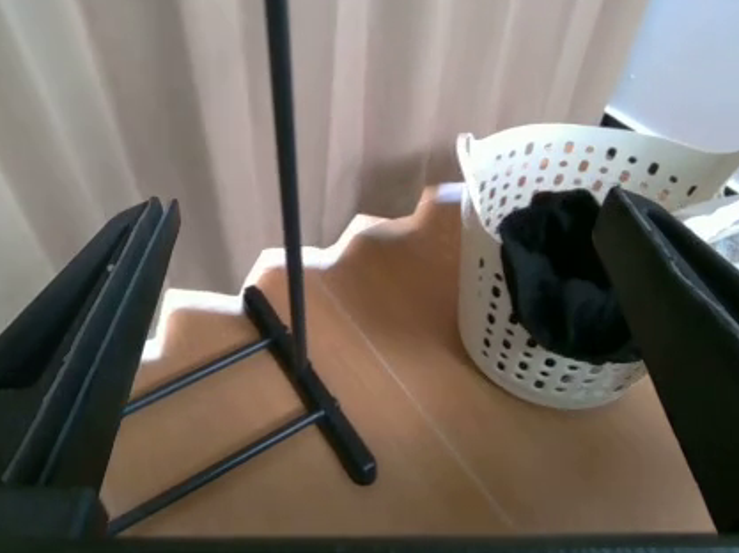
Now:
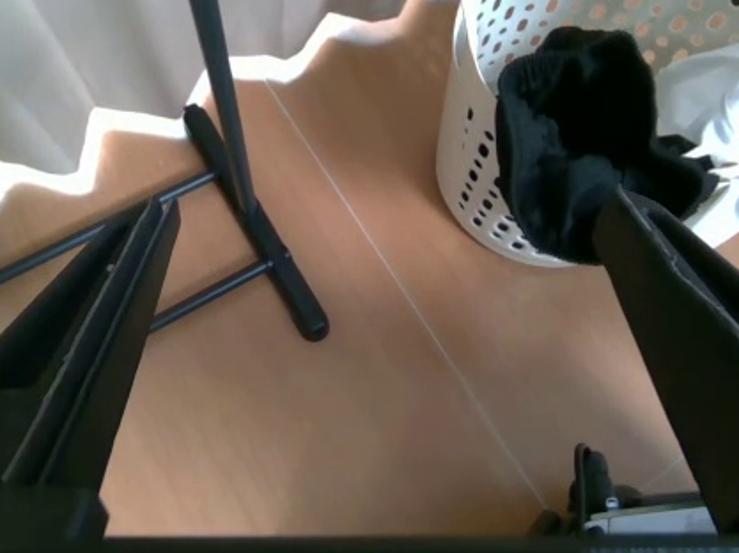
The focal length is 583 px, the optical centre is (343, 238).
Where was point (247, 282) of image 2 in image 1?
[299, 431]
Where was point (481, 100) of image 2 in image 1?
[488, 247]
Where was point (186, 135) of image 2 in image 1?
[245, 311]
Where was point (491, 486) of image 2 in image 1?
out of view
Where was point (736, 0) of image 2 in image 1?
[673, 179]
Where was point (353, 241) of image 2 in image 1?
[392, 394]
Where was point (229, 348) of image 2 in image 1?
[285, 493]
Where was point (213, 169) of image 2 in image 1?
[268, 336]
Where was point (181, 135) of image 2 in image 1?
[240, 311]
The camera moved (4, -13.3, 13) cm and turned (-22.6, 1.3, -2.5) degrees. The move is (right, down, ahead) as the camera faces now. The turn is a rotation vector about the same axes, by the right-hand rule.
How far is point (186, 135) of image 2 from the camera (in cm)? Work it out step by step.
Same point in image 1: (245, 311)
Lens distortion: small
Without the rotation = (245, 311) rotated by (22.6, -1.3, 2.5) degrees = (230, 72)
Shift in y = 72 - 135 = -63 px
Pixels from centre = 72 - 238 = -166 px
Depth = (focal length * move down - pixels from centre * move ahead) / shift = (583 * (-13.3) - (-166) * 13) / (-63) = (-7753.9 - (-2158)) / (-63) = -5595.9 / (-63) = 88.8 cm
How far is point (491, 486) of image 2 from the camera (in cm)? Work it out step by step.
Same point in image 1: out of view, so can't triangulate
Depth ~ 73.5 cm
